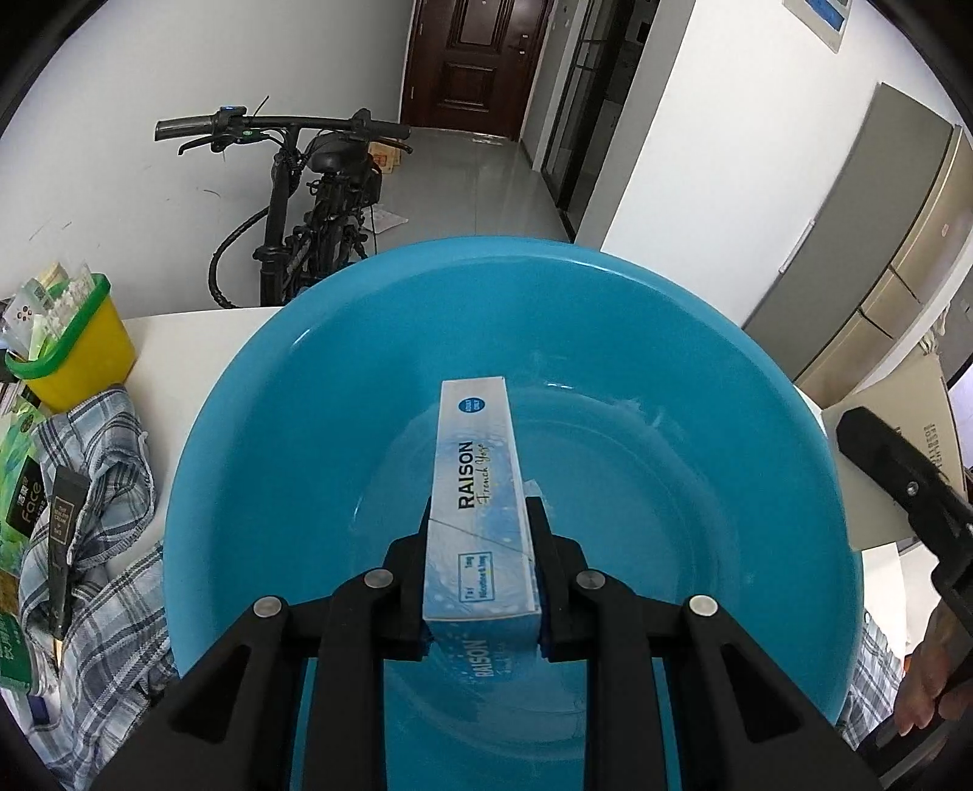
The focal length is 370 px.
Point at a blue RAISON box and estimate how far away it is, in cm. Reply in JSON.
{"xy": [481, 602], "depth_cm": 6.6}
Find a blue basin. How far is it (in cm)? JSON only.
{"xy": [670, 449], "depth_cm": 25.1}
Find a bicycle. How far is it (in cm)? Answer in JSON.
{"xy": [285, 257], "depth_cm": 60.0}
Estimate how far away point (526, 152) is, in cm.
280.0
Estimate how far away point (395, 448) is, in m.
0.214
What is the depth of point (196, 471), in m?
0.098
